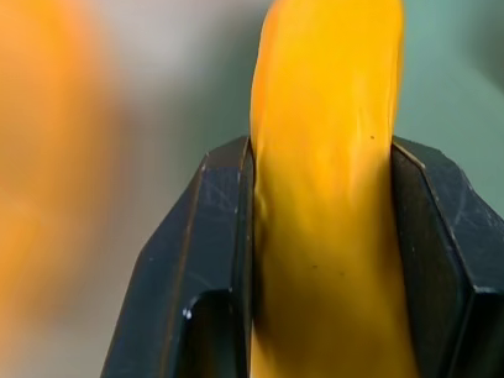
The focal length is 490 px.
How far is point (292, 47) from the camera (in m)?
0.089
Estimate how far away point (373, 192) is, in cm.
8.1
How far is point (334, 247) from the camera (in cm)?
7.6
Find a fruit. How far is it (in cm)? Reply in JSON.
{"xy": [331, 324], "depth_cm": 7.3}
